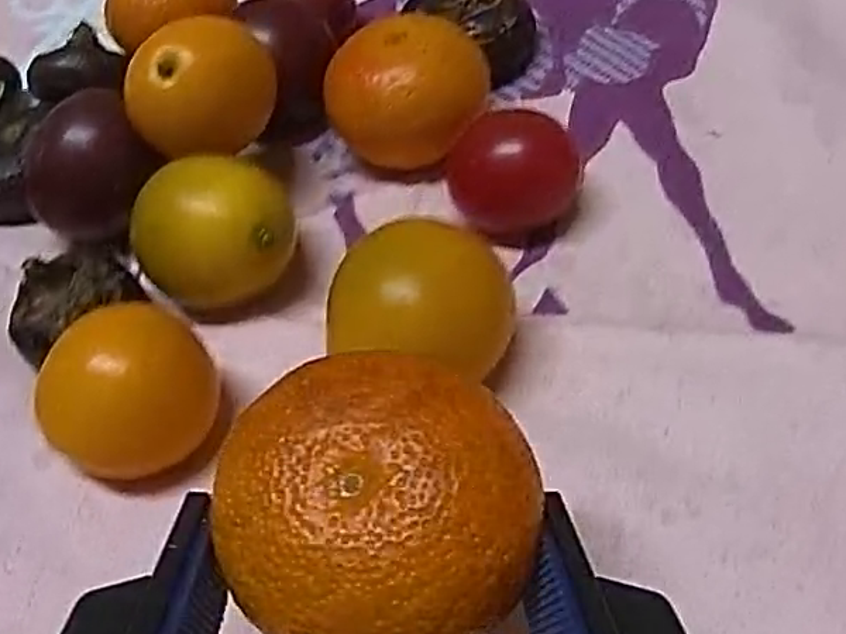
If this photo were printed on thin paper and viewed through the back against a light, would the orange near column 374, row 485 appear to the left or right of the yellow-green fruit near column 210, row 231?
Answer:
Left
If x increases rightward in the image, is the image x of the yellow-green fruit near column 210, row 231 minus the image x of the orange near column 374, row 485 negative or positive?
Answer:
Negative
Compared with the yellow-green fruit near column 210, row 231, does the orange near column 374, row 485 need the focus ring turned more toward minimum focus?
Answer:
Yes
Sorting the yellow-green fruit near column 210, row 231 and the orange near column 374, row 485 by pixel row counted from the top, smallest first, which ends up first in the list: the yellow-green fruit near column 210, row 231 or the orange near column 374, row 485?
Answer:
The yellow-green fruit
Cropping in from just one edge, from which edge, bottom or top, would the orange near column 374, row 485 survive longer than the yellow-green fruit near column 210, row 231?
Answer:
Top
